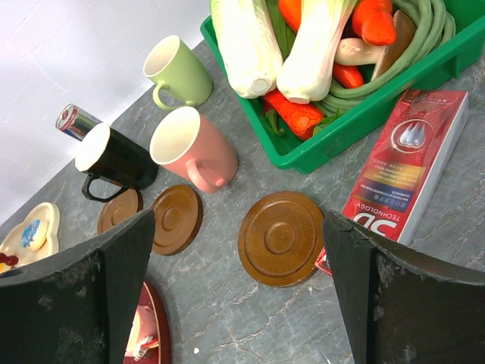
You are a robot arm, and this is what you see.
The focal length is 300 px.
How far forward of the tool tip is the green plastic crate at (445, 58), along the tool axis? ~6.6 inches
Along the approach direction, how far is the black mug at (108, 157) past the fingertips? ~9.1 inches
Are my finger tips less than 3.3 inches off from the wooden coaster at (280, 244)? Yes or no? no
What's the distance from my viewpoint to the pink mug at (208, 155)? ~14.2 inches
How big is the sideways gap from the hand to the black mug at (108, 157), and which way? left 7.6 inches
